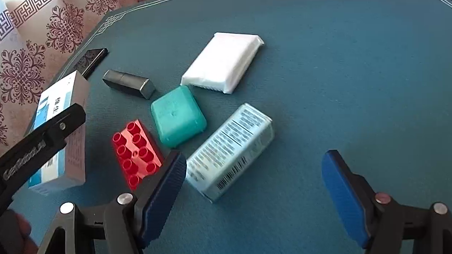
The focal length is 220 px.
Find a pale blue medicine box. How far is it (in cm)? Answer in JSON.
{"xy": [230, 149], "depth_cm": 12.4}
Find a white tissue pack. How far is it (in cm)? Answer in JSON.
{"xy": [223, 61], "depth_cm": 19.1}
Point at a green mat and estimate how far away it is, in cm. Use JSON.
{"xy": [365, 83], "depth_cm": 17.1}
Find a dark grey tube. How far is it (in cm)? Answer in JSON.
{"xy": [129, 83], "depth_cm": 20.2}
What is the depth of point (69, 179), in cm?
11.4
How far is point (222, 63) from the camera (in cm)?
19.0
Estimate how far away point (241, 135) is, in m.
0.130
